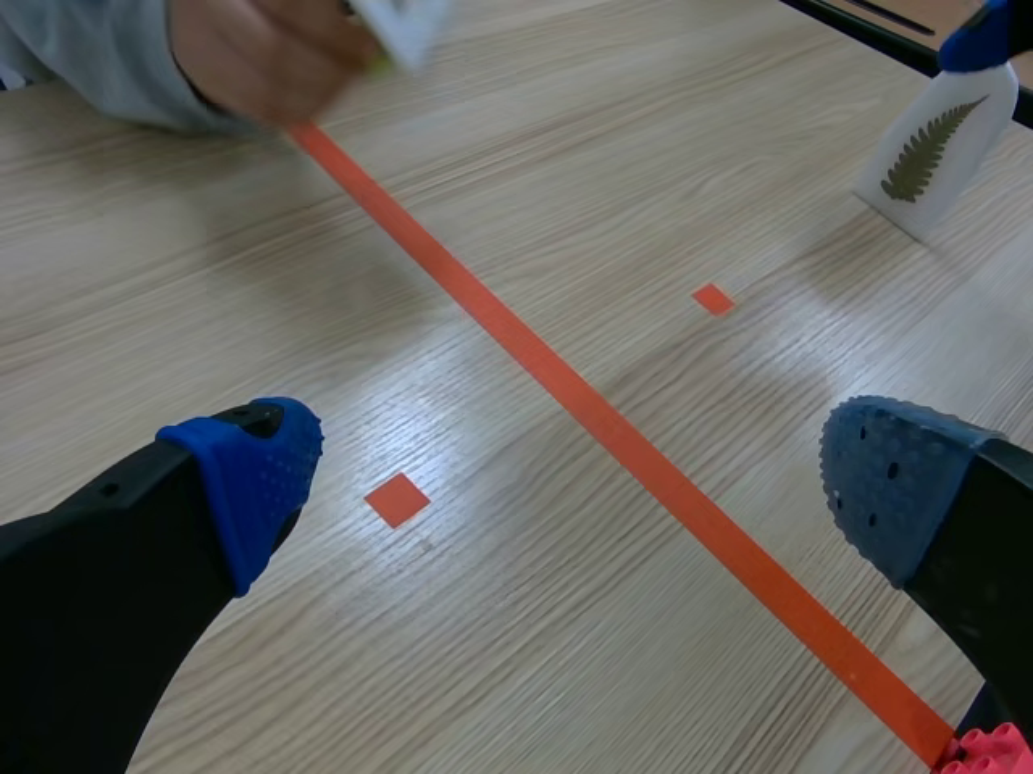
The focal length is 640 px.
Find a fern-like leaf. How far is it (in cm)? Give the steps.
Pixel: (909, 176)
Edges: (893, 199), (955, 107)
Size in the image = √((955 − 893)² + (199 − 107)²) = 111 px
Actual size ≈ 6.6 cm
Distance from the camera = focal length × actual size / size in the image = 640 × 6.6 / 111 = 38.1 cm
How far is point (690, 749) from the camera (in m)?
0.224
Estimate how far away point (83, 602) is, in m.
0.064
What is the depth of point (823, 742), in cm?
23.1
